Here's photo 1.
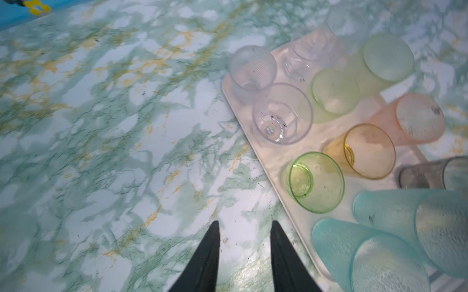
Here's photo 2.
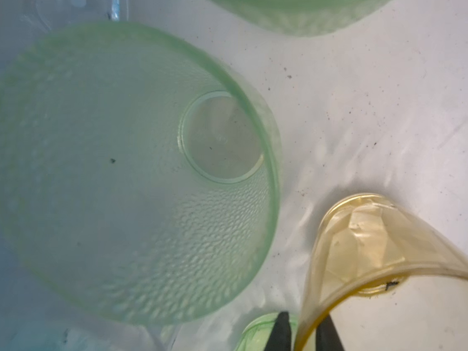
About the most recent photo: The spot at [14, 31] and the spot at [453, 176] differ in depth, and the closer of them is the spot at [453, 176].
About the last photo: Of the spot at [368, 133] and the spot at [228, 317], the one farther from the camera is the spot at [228, 317].
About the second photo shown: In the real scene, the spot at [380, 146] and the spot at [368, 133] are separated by 0.9 centimeters, point to point.
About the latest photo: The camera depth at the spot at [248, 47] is 13.5 centimeters.
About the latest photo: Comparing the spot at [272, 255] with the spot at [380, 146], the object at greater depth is the spot at [272, 255].
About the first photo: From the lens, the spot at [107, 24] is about 35.0 centimeters away.
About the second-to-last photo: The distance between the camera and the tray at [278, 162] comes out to 29.6 centimeters.
